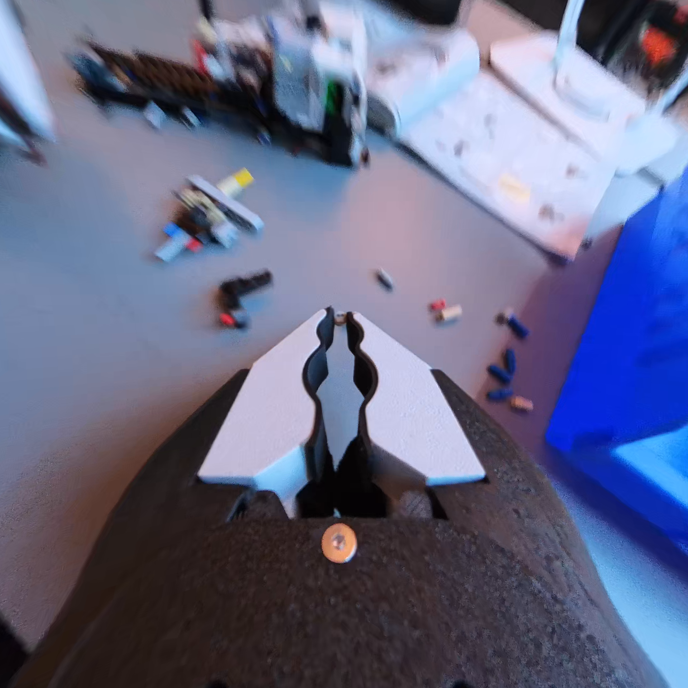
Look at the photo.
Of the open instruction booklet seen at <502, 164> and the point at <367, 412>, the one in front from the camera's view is the point at <367, 412>.
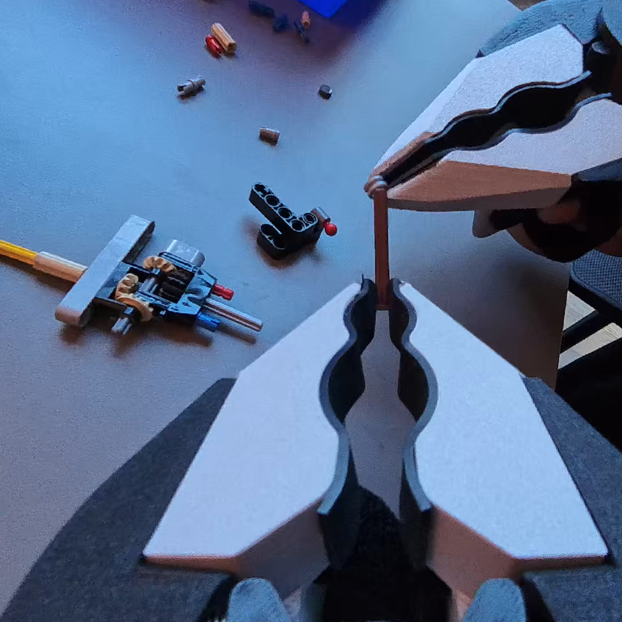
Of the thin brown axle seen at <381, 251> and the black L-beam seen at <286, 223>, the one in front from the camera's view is the thin brown axle.
